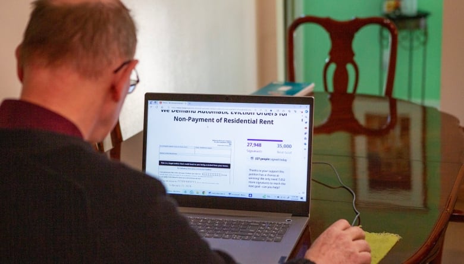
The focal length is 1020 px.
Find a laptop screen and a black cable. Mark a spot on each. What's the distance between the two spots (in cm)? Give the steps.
Laptop screen: pixel (229, 145), depth ≈ 231.7 cm
Black cable: pixel (341, 187), depth ≈ 251.6 cm
Difference in the image plane ≈ 29.5 cm
Depth difference = 251.6 − 231.7 = 19.9 cm
Distance = √(difference in the image plane² + depth difference²) = √(29.5² + 19.9²) = 35.6 cm
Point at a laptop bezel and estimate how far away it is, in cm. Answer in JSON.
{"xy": [234, 201], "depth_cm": 231.1}
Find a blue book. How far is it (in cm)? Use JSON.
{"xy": [286, 89], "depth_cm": 353.6}
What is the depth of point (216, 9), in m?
4.966
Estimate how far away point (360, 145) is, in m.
2.889
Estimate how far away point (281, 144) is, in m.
2.293
